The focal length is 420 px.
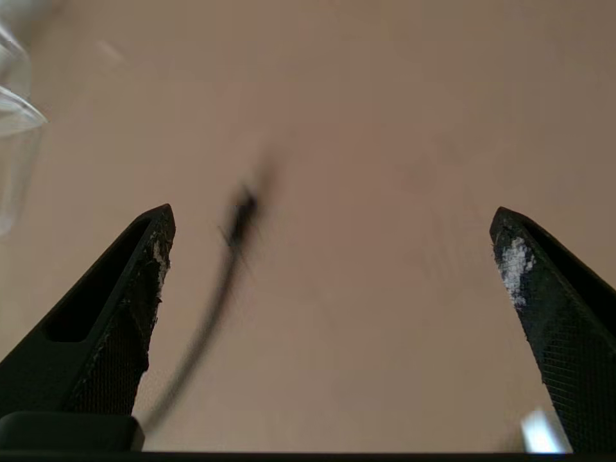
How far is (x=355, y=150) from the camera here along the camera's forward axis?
263 millimetres

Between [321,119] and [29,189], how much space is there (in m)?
0.242

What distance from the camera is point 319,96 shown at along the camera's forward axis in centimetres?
28.0

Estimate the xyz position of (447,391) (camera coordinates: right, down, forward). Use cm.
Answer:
(7.3, 8.5, 22.0)

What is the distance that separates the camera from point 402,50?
0.890 ft

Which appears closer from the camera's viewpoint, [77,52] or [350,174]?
[350,174]

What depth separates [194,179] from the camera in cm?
29.2

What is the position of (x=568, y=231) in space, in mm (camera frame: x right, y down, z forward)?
(135, 0, 220)

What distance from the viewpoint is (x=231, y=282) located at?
0.266m

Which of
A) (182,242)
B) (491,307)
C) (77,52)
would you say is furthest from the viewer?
(77,52)

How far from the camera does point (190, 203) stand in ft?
0.946

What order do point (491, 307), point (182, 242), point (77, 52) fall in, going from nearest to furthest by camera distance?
point (491, 307) → point (182, 242) → point (77, 52)

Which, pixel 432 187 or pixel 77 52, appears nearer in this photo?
pixel 432 187

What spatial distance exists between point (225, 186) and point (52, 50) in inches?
8.46

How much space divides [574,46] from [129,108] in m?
0.303

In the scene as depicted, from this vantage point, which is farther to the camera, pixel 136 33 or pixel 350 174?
pixel 136 33

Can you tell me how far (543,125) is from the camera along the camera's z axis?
236mm

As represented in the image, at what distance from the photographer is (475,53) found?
0.257 meters

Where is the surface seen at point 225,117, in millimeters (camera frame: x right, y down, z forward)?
(-59, -81, 298)

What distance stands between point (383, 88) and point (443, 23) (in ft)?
0.183

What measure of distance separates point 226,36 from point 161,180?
0.390 feet

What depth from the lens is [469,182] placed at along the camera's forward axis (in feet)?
0.785

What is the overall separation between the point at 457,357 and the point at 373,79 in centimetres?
17.6
